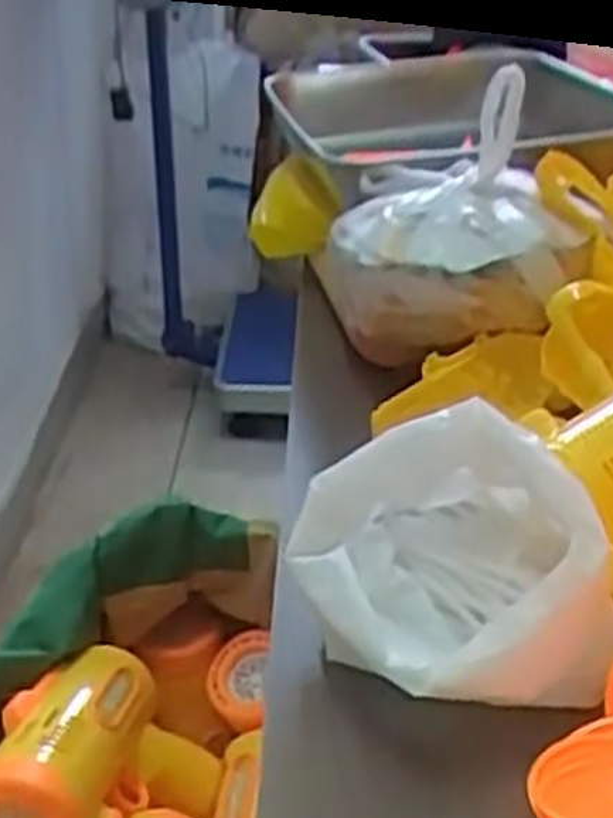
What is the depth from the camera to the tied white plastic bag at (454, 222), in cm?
64.8
